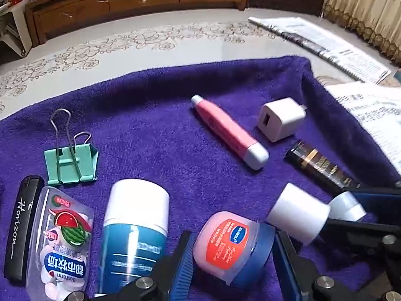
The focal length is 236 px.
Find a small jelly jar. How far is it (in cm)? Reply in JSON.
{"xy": [232, 250], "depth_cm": 10.1}
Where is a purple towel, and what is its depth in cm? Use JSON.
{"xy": [161, 126], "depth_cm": 18.5}
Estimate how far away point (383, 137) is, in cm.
23.9
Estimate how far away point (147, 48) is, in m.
0.276
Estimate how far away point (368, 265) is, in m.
0.141
